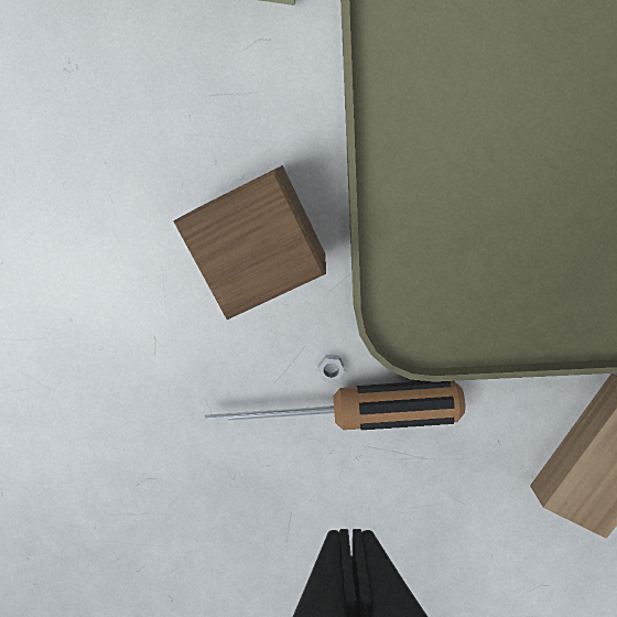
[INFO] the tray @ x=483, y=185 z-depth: 22.0 centimetres
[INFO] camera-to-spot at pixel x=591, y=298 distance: 23.1 centimetres
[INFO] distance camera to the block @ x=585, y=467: 23.7 centimetres
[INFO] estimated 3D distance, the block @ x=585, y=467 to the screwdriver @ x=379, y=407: 8.8 centimetres
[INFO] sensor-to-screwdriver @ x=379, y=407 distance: 23.0 centimetres
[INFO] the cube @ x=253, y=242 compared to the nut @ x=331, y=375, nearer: The cube
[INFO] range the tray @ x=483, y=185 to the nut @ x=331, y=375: 9.6 centimetres
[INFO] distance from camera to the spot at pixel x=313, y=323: 24.0 centimetres
